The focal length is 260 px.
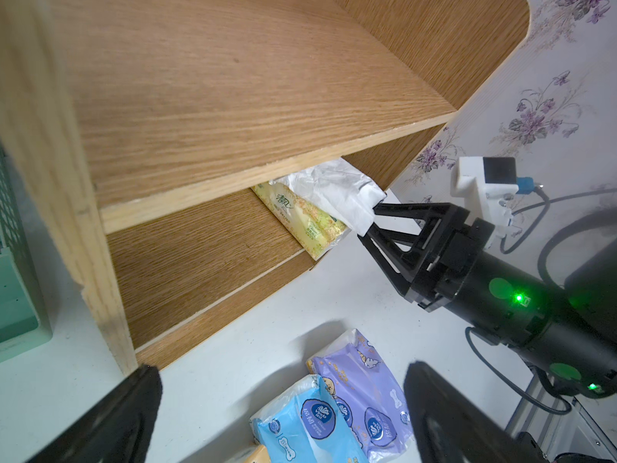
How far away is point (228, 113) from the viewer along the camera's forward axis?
4.17 inches

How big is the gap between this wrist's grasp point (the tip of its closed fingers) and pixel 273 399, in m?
0.279

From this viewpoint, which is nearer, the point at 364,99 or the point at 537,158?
the point at 364,99

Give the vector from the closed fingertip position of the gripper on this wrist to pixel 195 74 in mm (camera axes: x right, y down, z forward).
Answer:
(-41, -114, 14)

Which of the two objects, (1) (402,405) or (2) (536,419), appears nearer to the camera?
(1) (402,405)

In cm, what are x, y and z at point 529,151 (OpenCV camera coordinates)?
(48.4, -16.7, 61.8)

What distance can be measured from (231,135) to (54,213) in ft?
0.203

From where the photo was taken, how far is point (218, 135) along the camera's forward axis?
9.6 centimetres

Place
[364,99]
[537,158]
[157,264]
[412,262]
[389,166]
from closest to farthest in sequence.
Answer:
[364,99] < [157,264] < [412,262] < [389,166] < [537,158]

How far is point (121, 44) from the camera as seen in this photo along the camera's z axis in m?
0.097

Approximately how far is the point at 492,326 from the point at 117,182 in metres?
0.259

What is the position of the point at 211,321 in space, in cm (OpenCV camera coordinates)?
(-13.5, 11.7, 34.9)

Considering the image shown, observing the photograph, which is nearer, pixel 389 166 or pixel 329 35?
pixel 329 35

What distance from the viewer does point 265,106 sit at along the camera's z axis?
0.400 ft

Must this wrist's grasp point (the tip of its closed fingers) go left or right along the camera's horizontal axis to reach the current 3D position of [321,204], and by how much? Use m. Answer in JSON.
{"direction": "right", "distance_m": 0.021}

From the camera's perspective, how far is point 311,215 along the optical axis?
0.261 metres

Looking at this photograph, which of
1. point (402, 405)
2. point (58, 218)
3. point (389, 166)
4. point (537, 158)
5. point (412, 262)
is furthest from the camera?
point (537, 158)

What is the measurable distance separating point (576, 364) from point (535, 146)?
578 millimetres

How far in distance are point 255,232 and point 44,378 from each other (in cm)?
27.5

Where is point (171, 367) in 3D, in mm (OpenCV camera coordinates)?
(-175, 162, 315)

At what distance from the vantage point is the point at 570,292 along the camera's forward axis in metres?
0.207

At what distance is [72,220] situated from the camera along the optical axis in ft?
0.195

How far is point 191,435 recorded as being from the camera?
29.3 centimetres

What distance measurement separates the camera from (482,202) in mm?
253

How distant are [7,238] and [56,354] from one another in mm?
130

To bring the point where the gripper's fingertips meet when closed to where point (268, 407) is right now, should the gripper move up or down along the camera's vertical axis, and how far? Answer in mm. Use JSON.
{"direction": "down", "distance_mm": 152}
